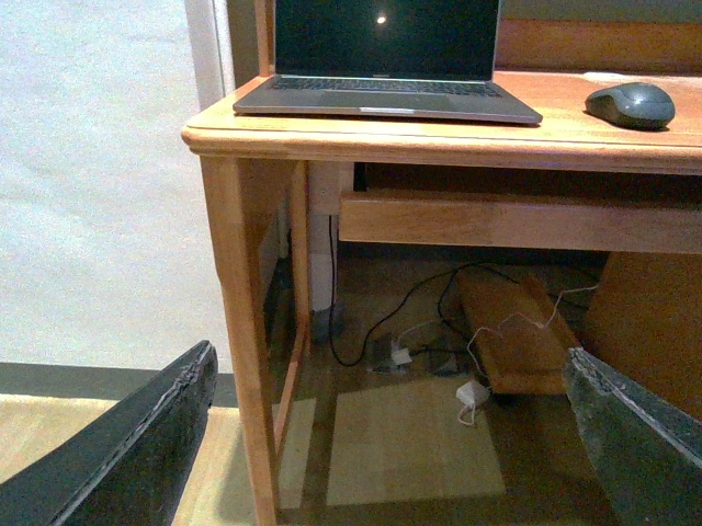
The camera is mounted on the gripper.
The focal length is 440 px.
Quick one: depth of the mouse near (x=631, y=104)?
The distance between the camera and the mouse near (x=631, y=104) comes out to 40.7 cm.
Left or right of the gripper: the mouse near (x=631, y=104)?
The mouse near (x=631, y=104) is positioned to the gripper's right.
